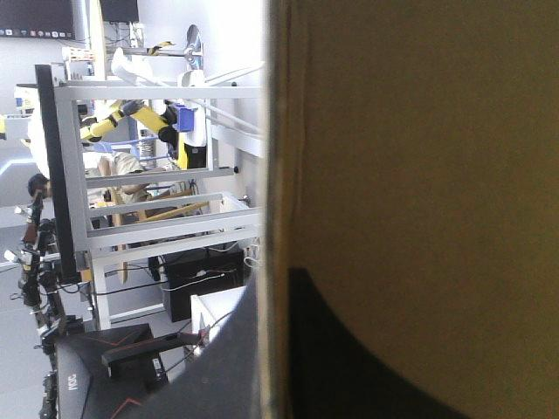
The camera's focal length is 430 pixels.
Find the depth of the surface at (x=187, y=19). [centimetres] 323.4 centimetres
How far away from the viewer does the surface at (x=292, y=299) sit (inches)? 3.8 inches
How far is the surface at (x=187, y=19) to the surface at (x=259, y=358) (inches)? 136.7 inches
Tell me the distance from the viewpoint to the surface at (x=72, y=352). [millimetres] 1605 millimetres
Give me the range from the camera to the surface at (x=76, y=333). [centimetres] 184.3 centimetres
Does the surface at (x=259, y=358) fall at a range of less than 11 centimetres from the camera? yes
